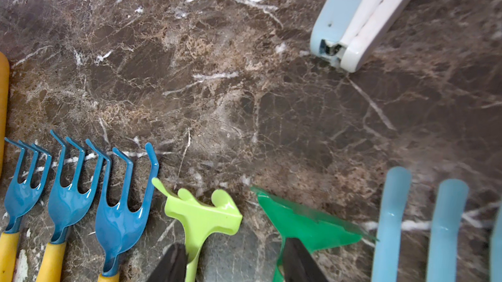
Lining up the fingers on the stapler near (367,5) means moving them 3.2 inches to the right and 3.7 inches up.
The stapler near (367,5) sits 5.4 inches from the camera.
